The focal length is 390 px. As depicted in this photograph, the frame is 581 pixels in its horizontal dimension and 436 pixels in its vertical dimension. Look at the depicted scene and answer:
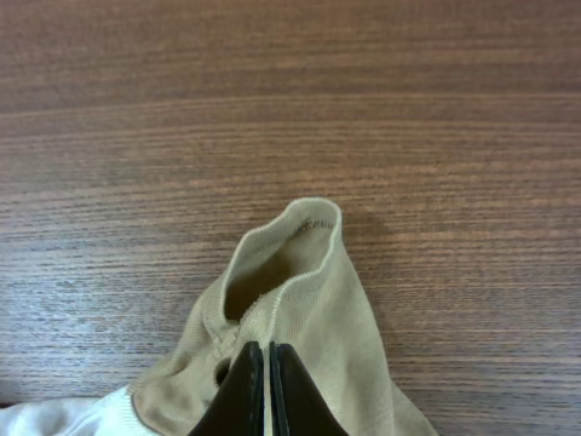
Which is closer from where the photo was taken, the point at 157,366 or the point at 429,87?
the point at 157,366

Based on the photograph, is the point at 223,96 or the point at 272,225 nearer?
the point at 272,225

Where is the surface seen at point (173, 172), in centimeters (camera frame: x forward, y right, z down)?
(16.6, -5.0, -1.9)

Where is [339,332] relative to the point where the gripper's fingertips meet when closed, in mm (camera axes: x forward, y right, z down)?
(39, 21, 4)

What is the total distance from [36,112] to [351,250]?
0.161 metres

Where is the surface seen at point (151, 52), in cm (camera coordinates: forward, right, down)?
(18.4, -6.6, -7.9)

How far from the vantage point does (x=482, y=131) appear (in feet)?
0.524

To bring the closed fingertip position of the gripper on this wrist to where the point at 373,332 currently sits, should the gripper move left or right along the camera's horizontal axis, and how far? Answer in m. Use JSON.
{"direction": "right", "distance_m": 0.032}

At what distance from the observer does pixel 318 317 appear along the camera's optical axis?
133 millimetres

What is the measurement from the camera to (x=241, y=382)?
70 mm

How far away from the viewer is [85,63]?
186mm

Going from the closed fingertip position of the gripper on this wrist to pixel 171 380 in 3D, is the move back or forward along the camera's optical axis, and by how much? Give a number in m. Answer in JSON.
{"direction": "forward", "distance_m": 0.043}

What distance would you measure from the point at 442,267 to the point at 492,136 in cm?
5.7

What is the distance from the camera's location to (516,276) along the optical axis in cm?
14.4

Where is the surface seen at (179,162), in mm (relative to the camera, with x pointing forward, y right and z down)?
(167, -48, -24)

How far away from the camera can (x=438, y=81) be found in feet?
0.548

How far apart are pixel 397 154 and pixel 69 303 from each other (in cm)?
14.6

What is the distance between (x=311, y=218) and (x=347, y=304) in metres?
0.034

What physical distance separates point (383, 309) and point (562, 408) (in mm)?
64

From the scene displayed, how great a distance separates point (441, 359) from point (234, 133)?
0.390 feet

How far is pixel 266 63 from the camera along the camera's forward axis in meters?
0.177

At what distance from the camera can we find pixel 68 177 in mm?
171

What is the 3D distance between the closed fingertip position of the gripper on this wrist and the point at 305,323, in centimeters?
3.7

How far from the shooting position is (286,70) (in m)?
0.175
